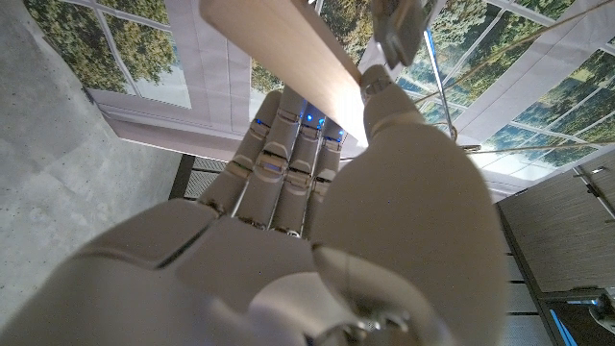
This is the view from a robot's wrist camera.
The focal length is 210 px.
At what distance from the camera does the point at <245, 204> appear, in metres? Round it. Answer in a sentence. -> The point at <245, 204> appears at a camera distance of 0.10 metres.
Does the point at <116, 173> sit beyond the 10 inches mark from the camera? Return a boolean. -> True
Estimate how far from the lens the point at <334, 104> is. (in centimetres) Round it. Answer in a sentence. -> The point at <334, 104> is at a depth of 11 centimetres.
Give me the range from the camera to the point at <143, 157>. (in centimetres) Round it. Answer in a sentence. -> In camera coordinates, the point at <143, 157> has a depth of 97 centimetres.
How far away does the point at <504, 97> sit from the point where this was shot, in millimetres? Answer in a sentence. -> The point at <504, 97> has a depth from the camera of 547 millimetres.
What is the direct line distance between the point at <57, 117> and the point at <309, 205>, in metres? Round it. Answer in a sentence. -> Going straight from the point at <57, 117> to the point at <309, 205> covers 0.81 metres.
